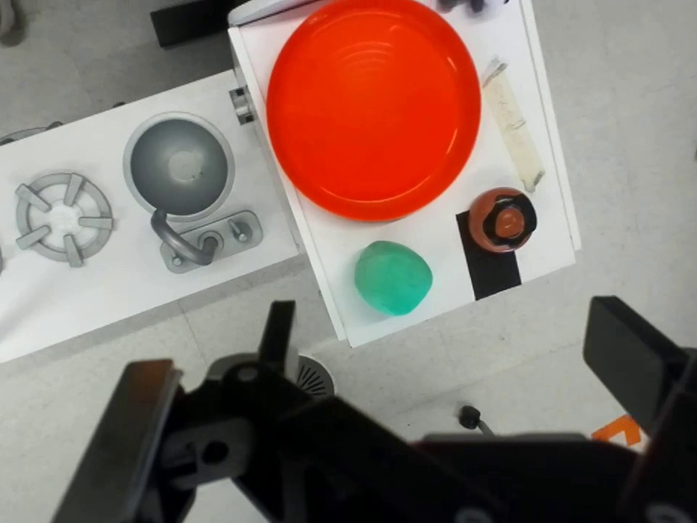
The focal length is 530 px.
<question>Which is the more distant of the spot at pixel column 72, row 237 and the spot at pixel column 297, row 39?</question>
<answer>spot at pixel column 72, row 237</answer>
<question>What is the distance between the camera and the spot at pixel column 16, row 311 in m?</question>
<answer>0.801</answer>
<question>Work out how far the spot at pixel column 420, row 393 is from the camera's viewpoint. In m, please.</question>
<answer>1.457</answer>
